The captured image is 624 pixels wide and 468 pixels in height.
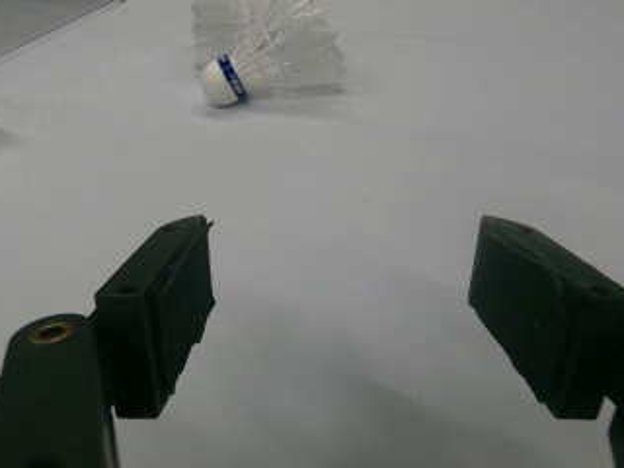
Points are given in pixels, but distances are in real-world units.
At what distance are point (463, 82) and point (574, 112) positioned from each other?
0.06m

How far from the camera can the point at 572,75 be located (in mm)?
242

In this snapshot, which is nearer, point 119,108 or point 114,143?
point 114,143

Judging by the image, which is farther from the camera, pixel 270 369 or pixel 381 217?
pixel 381 217

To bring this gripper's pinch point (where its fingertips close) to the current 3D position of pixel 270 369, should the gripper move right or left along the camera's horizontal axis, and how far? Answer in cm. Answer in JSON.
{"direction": "left", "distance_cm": 2.1}

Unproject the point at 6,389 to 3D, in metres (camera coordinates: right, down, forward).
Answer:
(-0.040, 0.020, 0.054)

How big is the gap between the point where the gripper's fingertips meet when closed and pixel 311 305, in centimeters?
4.0

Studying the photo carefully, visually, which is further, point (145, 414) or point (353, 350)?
point (353, 350)

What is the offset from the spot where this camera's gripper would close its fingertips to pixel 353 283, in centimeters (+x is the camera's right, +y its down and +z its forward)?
(0.7, 1.1, 4.0)

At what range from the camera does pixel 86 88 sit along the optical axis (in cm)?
28.8

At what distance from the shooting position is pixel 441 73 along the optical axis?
0.843 feet

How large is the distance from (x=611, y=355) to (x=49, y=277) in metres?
0.18

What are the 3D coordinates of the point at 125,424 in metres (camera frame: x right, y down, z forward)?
(-0.055, 0.056, 0.123)

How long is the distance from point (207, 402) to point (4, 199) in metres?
0.16

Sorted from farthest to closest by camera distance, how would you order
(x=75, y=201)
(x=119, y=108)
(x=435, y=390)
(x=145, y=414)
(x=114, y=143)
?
1. (x=119, y=108)
2. (x=114, y=143)
3. (x=75, y=201)
4. (x=435, y=390)
5. (x=145, y=414)

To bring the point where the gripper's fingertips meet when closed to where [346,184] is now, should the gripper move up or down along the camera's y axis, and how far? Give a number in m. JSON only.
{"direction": "up", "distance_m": 0.029}

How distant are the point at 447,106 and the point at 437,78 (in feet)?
0.10

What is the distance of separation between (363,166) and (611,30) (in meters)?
0.22

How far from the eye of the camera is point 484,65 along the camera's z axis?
260 millimetres

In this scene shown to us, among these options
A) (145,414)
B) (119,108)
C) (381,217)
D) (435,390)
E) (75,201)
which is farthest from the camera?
(119,108)

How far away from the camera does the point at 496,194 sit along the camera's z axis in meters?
0.18

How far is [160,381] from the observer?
71 millimetres

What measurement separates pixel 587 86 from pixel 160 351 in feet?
0.85

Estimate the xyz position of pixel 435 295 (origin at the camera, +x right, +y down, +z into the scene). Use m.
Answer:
(0.042, 0.021, 0.146)

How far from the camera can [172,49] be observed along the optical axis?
32.2cm

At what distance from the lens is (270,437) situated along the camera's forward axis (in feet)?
0.39

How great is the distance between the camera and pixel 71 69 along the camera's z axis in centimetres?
31.5
